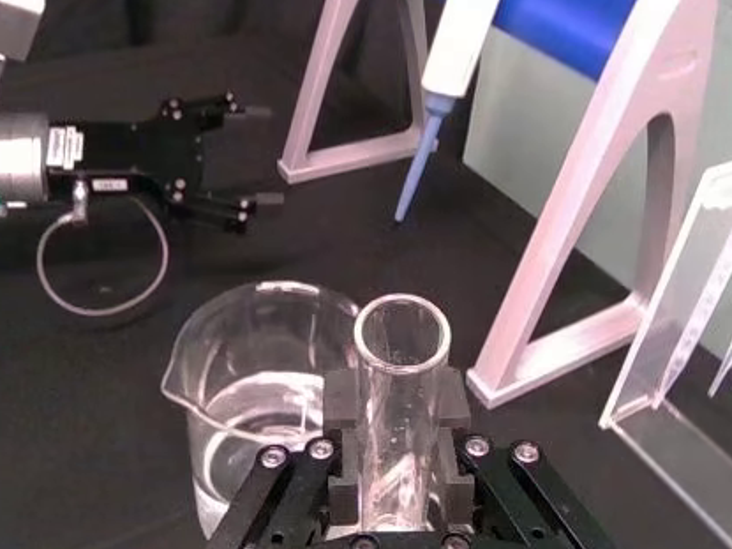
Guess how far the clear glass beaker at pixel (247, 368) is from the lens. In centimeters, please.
36.9 cm
